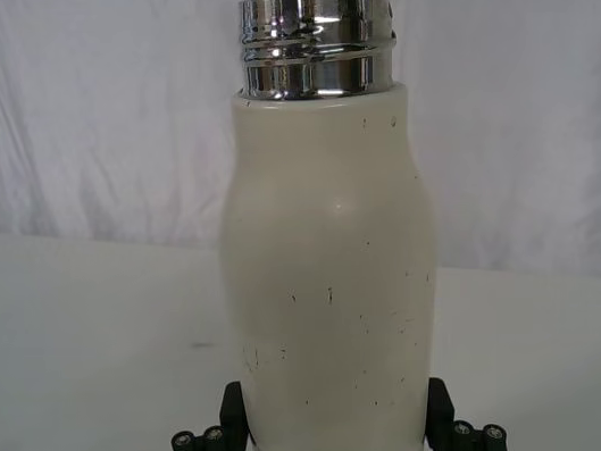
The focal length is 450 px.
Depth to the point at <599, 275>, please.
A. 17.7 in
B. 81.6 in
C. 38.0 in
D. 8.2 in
A
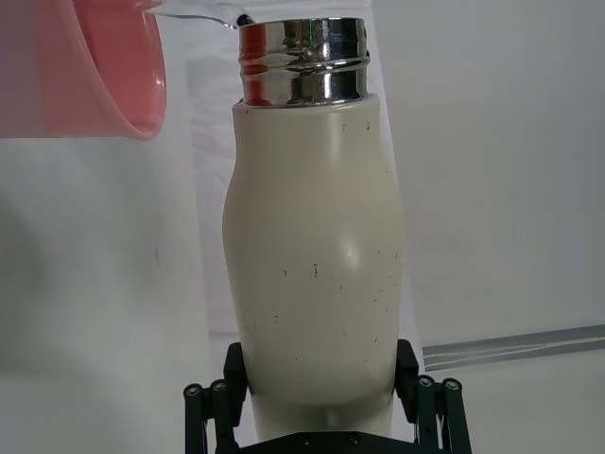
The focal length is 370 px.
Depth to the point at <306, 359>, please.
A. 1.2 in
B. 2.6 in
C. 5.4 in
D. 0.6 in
C
